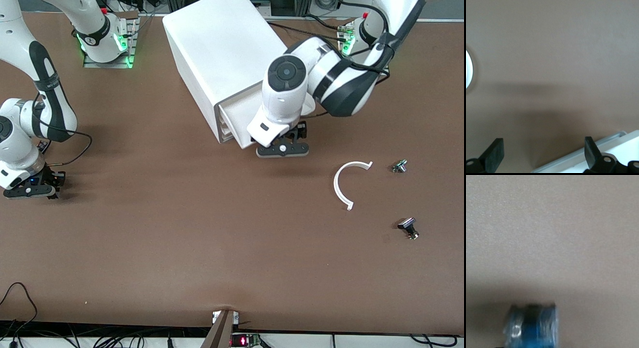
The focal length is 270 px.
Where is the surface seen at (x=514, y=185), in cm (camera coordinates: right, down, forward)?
(-2.5, -5.1, 18.1)

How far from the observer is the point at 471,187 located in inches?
6.95

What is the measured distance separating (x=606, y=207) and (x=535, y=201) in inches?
2.00

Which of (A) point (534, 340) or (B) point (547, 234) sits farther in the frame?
(B) point (547, 234)

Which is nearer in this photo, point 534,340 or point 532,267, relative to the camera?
point 534,340

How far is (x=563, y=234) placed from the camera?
0.187 m

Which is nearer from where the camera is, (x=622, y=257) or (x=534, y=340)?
(x=534, y=340)

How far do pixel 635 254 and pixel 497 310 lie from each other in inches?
4.13

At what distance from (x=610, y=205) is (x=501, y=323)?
111mm

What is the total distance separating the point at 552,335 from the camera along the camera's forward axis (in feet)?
0.464

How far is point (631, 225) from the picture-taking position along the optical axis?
0.196m

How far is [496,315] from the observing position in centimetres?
17.9

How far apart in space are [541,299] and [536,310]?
3.4 cm

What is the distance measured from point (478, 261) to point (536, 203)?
0.180 feet

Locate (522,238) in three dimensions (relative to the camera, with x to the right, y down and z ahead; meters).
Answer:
(-0.020, -0.015, 0.182)

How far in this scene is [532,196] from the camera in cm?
18.3

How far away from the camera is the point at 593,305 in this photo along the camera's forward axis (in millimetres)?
191

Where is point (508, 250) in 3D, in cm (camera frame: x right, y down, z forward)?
(-2.9, -0.7, 18.1)

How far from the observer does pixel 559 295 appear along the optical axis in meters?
0.186

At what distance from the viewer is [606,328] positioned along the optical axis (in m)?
0.192
